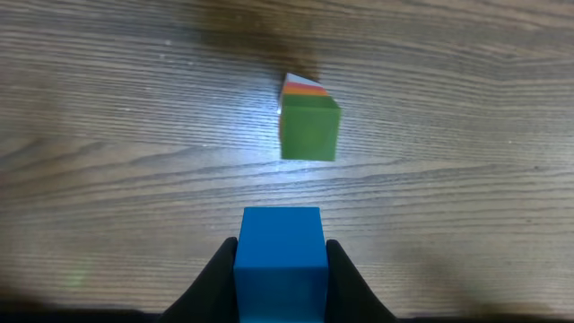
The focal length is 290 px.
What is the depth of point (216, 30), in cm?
20.6
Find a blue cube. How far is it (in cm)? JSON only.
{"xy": [282, 265], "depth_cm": 7.8}
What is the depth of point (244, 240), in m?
0.09
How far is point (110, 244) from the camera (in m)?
0.28
